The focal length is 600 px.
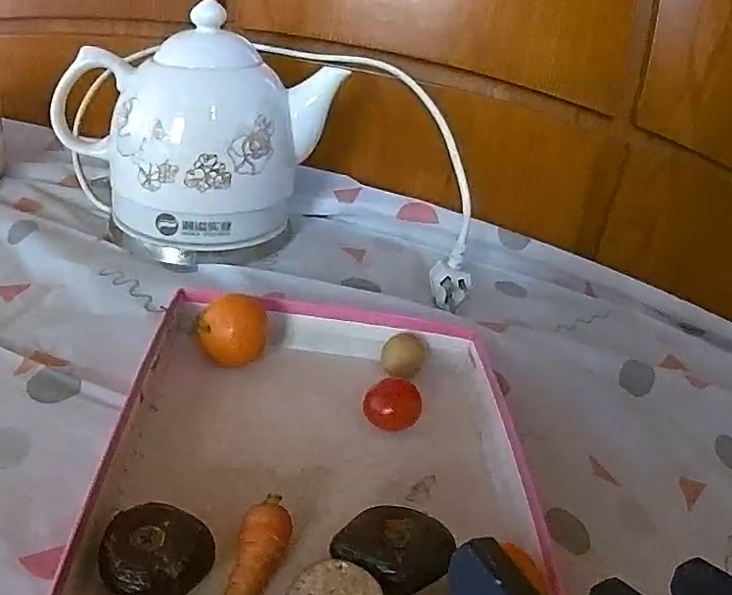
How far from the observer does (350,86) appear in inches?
21.35

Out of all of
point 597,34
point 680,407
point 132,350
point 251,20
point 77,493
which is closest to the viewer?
point 77,493

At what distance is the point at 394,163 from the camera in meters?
0.57

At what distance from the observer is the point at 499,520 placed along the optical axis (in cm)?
27.6

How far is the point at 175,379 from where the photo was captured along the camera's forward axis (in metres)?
0.31

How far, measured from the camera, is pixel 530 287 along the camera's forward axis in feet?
1.72

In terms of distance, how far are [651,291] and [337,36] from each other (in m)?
0.38

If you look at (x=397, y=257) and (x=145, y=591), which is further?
(x=397, y=257)

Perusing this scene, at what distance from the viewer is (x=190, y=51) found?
40.3cm

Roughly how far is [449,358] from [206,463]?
169 mm

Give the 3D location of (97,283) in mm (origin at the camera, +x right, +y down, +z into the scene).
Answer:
(-179, -12, 375)

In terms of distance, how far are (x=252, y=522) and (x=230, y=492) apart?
37mm

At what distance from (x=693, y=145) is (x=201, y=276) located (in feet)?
1.52

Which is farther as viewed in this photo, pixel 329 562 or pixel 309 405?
pixel 309 405

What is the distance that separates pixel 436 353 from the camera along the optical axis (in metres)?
0.37

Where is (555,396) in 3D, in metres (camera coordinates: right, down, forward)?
(0.128, 0.061, 0.382)

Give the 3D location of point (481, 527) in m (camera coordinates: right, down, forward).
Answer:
(0.060, 0.106, 0.269)

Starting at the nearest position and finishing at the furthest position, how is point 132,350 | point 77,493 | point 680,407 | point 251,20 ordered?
point 77,493
point 132,350
point 680,407
point 251,20

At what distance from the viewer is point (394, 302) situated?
406 mm

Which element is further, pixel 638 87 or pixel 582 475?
pixel 638 87

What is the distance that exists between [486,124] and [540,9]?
0.402ft

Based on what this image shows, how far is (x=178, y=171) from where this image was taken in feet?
1.32

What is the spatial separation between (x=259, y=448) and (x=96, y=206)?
1.051 ft
